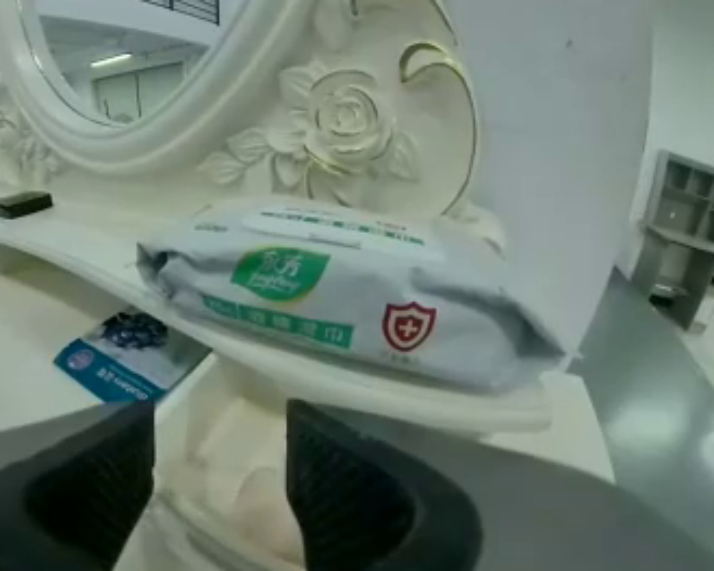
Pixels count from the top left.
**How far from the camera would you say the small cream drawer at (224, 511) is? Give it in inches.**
6.2 inches

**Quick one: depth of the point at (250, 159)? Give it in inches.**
9.5 inches

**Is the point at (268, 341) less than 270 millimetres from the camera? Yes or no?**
yes

